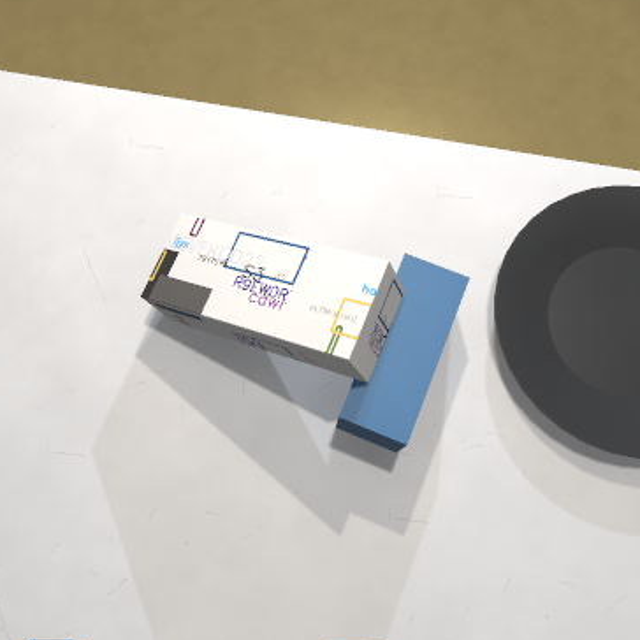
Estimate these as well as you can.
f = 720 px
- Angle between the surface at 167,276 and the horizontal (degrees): 21
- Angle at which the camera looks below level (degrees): 74
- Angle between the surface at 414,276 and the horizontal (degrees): 0
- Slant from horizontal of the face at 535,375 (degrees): 21
